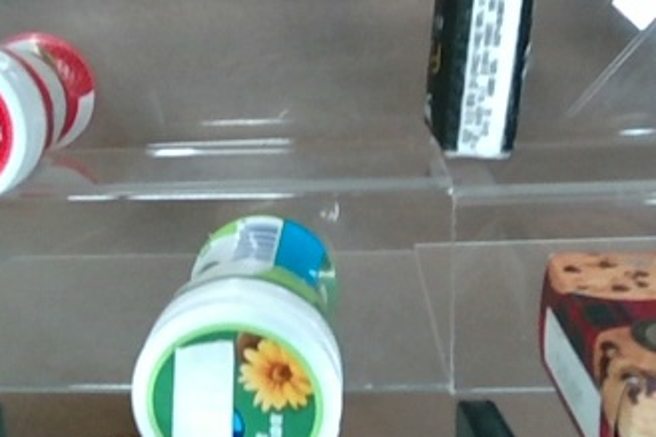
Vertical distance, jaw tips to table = 27cm
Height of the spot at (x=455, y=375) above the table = 15cm
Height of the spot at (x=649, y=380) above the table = 23cm
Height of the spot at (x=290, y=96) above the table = 0cm
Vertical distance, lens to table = 41cm
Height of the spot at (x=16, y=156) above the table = 17cm
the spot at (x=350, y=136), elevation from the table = 0cm
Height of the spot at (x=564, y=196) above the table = 15cm
